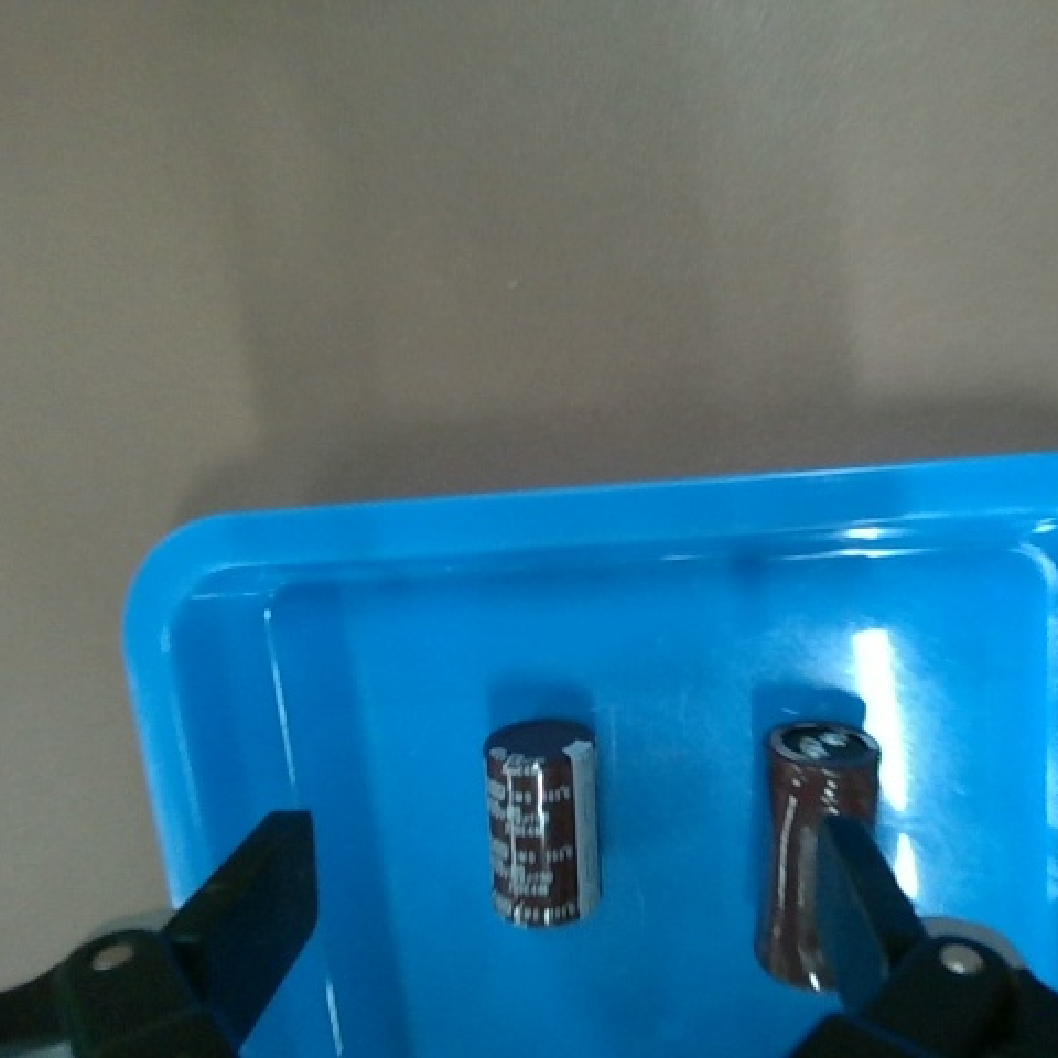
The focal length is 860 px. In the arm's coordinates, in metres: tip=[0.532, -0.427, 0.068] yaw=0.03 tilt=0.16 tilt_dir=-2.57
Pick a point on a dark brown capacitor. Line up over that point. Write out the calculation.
Dark brown capacitor: at (541, 799)
Spot straight below the gripper: (618, 718)
Error right in the picture ≈ -0.016 m
Error up in the picture ≈ -0.012 m
Picture right, in the arm's axes = (cos(yaw), sin(yaw)) = (cos(0.03), sin(0.03)) = (1.000, 0.030)
Picture up, in the arm's axes = (-sin(yaw), cos(yaw)) = (-0.030, 1.000)
Move = error right * picture right + error up * picture up = -0.016 * (1.000, 0.030) + (-0.012) * (-0.030, 1.000) = (-0.016, -0.012) m
Target = tip + move = (0.532, -0.427) + (-0.016, -0.012) = (0.516, -0.439) m
Length of the move = sqrt((-0.016)^2 + (-0.012)^2) = 0.02000 m
Lined up before the move (within 0.02 m)? 0.02000 >= 0.02, so no
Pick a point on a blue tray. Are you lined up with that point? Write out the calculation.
Blue tray: at (1017, 611)
Spot straight below the gripper: (618, 718)
Error right in the picture ≈ 0.104 m
Error up in the picture ≈ 0.032 m
Picture right, in the arm's axes = (cos(yaw), sin(yaw)) = (cos(0.03), sin(0.03)) = (1.000, 0.030)
Picture up, in the arm's axes = (-sin(yaw), cos(yaw)) = (-0.030, 1.000)
Move = error right * picture right + error up * picture up = 0.104 * (1.000, 0.030) + 0.032 * (-0.030, 1.000) = (0.103, 0.035) m
Target = tip + move = (0.532, -0.427) + (0.103, 0.035) = (0.635, -0.392) m
Length of the move = sqrt(0.103^2 + 0.035^2) = 0.109 m
Lined up (within 0.02 m)? 0.109 >= 0.02, so no
